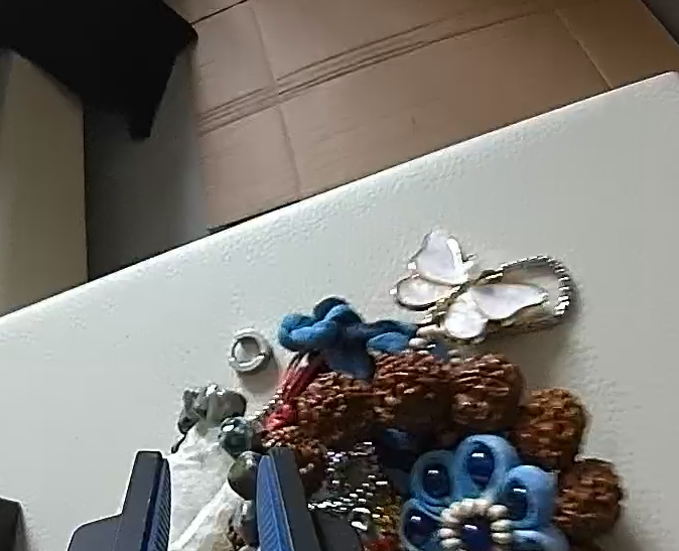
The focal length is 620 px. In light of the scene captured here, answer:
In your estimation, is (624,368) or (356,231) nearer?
(624,368)

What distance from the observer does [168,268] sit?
0.208 m

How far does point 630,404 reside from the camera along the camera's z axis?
14.7 cm

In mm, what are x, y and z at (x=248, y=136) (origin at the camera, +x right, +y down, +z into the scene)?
(-122, -193, 841)

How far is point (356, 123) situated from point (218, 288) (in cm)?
63.5

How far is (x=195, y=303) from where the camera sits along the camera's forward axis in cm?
19.8

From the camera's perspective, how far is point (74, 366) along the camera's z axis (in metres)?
0.201

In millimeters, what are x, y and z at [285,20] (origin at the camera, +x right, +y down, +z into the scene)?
(-71, -406, 930)

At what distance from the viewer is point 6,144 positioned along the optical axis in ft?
1.929

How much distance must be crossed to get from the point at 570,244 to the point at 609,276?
0.59 inches

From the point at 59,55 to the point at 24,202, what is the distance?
27.1cm

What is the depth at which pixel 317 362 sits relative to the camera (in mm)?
157

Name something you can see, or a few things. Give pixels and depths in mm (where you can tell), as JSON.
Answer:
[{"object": "white table", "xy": [653, 326], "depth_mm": 152}, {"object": "butterfly brooch", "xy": [481, 290], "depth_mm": 167}, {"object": "small ring", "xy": [250, 349]}]

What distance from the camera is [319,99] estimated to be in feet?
2.728

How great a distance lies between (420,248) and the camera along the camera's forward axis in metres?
0.179

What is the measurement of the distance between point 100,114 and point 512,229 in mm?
934

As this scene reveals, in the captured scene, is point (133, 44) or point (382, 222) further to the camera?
point (133, 44)

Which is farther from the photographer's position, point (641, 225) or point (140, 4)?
point (140, 4)
